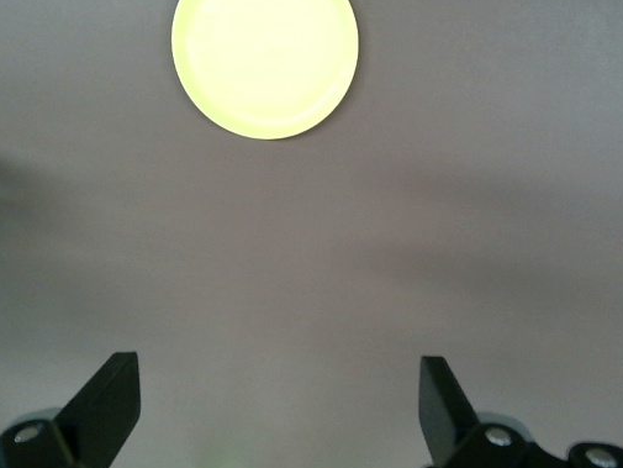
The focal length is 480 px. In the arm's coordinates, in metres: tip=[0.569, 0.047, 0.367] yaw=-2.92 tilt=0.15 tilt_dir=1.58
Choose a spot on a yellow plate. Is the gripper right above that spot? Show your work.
Yellow plate: pixel (265, 26)
Going straight down, the gripper lands at: (313, 158)
Error right in the picture ≈ -0.045 m
Error up in the picture ≈ 0.135 m
Picture right, in the arm's axes = (cos(yaw), sin(yaw)) = (cos(-2.92), sin(-2.92)) = (-0.976, -0.220)
Picture up, in the arm's axes = (-sin(yaw), cos(yaw)) = (0.220, -0.976)
Move = error right * picture right + error up * picture up = -0.045 * (-0.976, -0.220) + 0.135 * (0.220, -0.976) = (0.074, -0.122) m
Goal = tip + move = (0.569, 0.047) + (0.074, -0.122) = (0.643, -0.075) m
Distance to move = sqrt(0.074^2 + (-0.122)^2) = 0.143 m
Lined up (within 0.02 m)? 0.143 >= 0.02, so no
